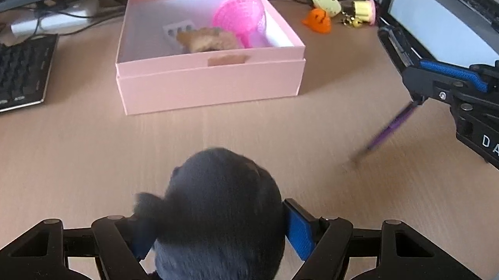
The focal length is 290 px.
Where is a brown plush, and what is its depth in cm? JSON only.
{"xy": [206, 41], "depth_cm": 32.3}
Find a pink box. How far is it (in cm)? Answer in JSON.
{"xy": [210, 87], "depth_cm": 30.2}
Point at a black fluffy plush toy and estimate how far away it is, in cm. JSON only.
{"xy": [224, 219], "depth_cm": 10.7}
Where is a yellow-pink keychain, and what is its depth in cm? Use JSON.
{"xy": [364, 12], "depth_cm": 47.5}
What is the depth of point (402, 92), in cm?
35.4
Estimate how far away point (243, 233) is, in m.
0.105
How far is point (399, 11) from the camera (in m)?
0.435
